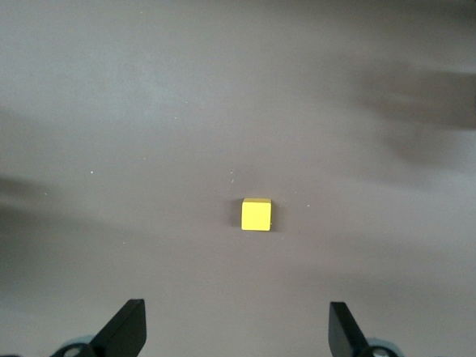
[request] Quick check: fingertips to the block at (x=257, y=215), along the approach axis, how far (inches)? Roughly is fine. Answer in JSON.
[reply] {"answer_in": 15}
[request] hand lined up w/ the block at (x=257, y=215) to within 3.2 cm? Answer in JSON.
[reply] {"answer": true}
